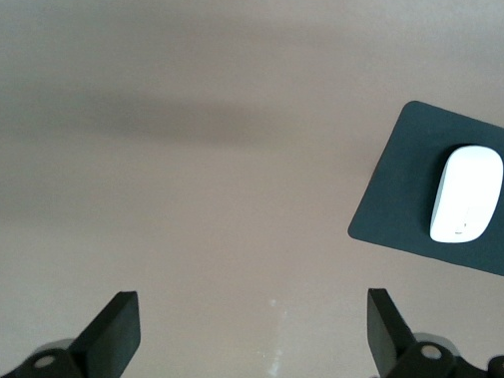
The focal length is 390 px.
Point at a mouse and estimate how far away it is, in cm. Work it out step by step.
Location: (470, 186)
Edges: (438, 188), (497, 203)
Size in the image = √((497 − 438)² + (203 − 188)²) = 61 px
Real size ≈ 6.0 cm
Distance = focal length × real size / size in the image = 390 × 6.0 / 61 = 38.4 cm
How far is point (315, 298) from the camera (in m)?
0.455
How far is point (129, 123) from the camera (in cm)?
36.4
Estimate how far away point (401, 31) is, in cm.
33.2
